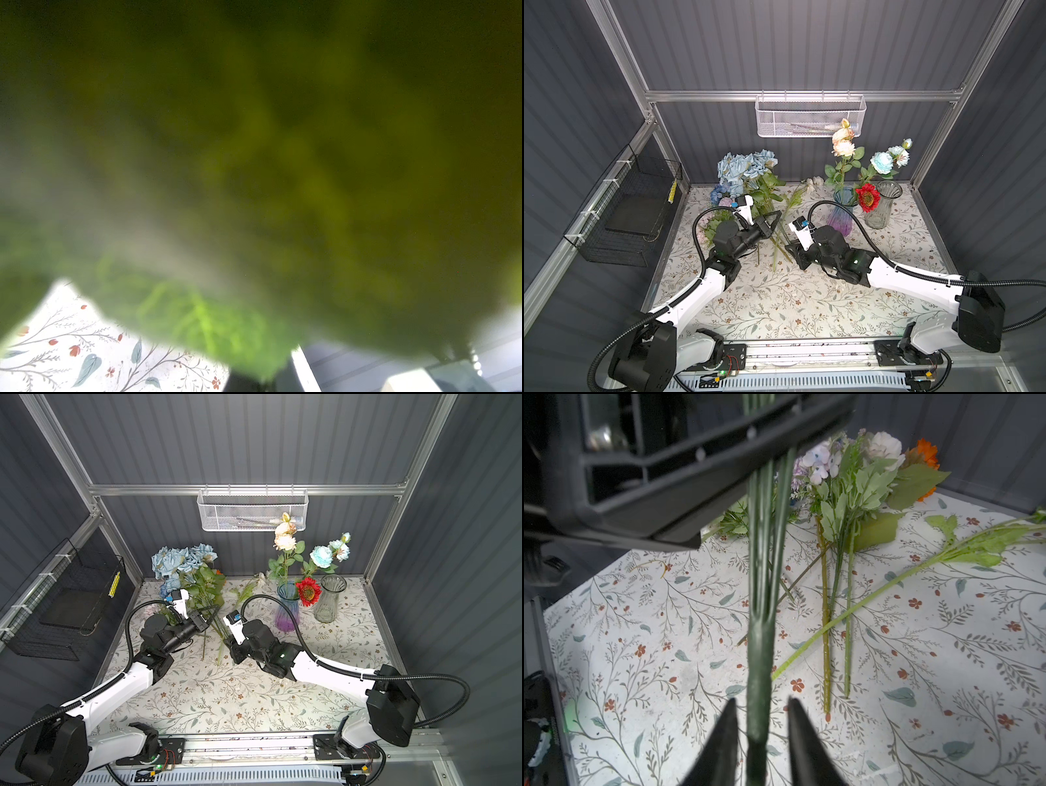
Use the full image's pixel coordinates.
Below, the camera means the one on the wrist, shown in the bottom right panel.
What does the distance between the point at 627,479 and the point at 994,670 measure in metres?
0.381

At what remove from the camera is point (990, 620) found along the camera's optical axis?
1.027 feet

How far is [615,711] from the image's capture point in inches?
11.55

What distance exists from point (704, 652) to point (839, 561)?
246 mm

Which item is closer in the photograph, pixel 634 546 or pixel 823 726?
pixel 634 546

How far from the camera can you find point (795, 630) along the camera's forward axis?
333mm

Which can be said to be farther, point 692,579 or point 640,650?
point 692,579

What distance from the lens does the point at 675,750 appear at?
0.866 feet

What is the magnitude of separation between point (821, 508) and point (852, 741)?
31.2 cm

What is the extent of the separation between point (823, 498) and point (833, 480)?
0.029 meters

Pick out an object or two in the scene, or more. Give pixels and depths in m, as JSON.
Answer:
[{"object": "loose flowers", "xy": [826, 655], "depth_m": 0.294}, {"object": "thick stem", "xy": [759, 665], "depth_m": 0.072}]

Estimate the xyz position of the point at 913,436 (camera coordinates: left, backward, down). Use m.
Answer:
(-0.255, -0.461, -0.288)

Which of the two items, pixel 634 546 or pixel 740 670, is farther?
pixel 740 670

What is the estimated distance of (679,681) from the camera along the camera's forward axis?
30.8 cm

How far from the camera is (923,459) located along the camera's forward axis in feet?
1.334

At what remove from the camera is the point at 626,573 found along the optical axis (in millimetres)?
435

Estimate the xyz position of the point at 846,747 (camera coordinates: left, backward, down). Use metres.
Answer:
(-0.066, -0.254, 0.162)

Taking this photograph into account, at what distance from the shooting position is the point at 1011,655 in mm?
290
